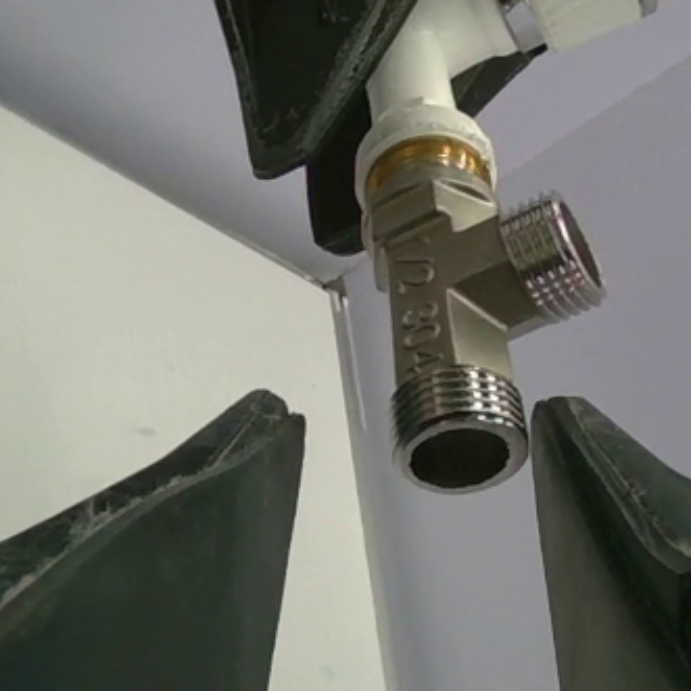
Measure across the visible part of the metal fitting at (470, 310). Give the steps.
Physical size: about 3.4 cm
Endpoints: (394, 320), (603, 293)
Size in the image = sqrt((603 - 394)^2 + (320 - 293)^2) = 211 px
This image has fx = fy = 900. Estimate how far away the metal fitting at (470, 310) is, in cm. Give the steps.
Depth = focal length * physical size / size in the image = 900 * 3.4 / 211 = 14.5 cm
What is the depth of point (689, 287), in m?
0.815
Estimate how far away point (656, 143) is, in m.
0.899
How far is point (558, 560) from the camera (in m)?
0.125
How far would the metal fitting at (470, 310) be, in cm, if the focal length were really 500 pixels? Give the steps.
Depth = focal length * physical size / size in the image = 500 * 3.4 / 211 = 8.1 cm
